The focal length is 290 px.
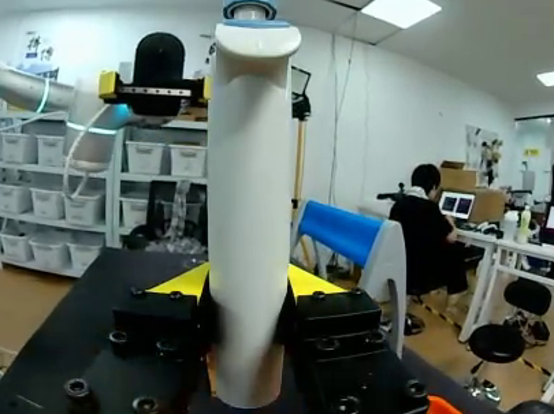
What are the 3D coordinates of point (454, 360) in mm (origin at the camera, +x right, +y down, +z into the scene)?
(1125, 1008, 1377)

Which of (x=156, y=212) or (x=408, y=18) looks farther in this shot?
(x=408, y=18)

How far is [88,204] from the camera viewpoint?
1.76m

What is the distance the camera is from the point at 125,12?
6.781 ft

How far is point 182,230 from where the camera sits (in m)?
1.83

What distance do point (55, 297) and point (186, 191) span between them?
4.295ft

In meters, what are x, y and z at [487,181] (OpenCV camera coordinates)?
(3.572, -0.268, 3.919)

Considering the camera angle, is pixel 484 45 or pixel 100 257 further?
pixel 484 45

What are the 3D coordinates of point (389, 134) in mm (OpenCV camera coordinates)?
(1338, -810, 3153)

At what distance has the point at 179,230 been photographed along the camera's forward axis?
1829mm

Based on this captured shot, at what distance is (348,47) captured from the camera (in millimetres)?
2852

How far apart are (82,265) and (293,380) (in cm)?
216.1

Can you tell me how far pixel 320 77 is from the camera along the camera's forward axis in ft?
9.16

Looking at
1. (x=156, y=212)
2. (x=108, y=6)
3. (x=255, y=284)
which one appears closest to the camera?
(x=255, y=284)

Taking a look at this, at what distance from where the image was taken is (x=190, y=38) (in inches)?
91.47

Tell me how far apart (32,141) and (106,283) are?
1.88 m

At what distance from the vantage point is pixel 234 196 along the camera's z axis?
0.08m

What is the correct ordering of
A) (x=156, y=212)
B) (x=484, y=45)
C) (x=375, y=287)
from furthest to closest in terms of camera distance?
(x=484, y=45)
(x=156, y=212)
(x=375, y=287)

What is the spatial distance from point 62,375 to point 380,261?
493mm

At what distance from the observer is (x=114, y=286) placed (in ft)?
2.08

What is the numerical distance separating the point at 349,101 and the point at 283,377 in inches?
117.93

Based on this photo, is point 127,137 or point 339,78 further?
point 339,78

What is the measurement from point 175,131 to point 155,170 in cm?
51.7
